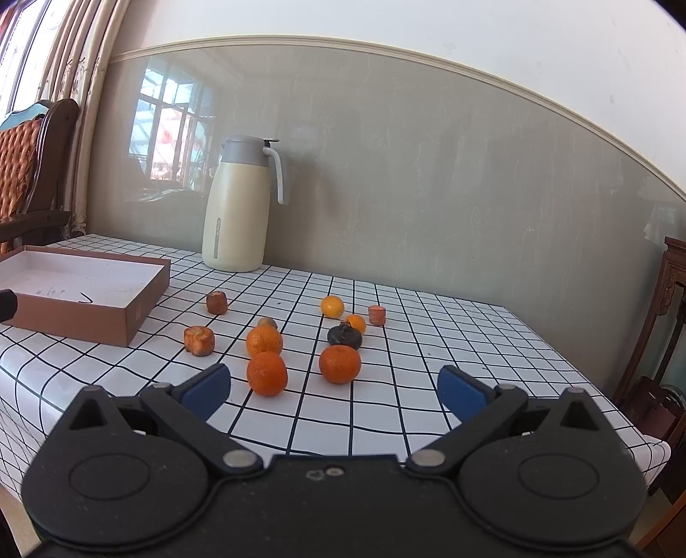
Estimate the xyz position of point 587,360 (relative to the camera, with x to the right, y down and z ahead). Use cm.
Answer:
(79.6, 21.8, 75.8)

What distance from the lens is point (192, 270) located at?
1.914ft

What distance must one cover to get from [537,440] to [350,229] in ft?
2.23

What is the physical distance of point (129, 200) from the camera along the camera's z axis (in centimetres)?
72.5

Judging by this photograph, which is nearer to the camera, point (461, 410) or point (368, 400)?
point (461, 410)

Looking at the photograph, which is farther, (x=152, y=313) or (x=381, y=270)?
(x=381, y=270)

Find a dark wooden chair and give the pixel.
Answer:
(648, 335)

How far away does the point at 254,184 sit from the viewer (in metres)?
0.58

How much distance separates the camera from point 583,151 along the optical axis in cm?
60.4

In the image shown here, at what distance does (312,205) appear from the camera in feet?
2.31

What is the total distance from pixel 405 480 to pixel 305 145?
0.72 metres

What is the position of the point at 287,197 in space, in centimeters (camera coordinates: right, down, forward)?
(-9.3, -18.4, 60.0)

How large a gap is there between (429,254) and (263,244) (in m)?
0.37

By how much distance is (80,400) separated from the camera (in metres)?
0.06

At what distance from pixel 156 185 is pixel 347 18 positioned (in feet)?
2.14

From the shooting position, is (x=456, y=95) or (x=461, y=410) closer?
(x=461, y=410)

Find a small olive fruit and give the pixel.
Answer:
[267, 322]

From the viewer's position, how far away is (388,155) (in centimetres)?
66.3

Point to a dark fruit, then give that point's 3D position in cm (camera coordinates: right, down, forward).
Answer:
(343, 336), at (1.1, 5.3, 38.2)

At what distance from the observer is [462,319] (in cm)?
57.9
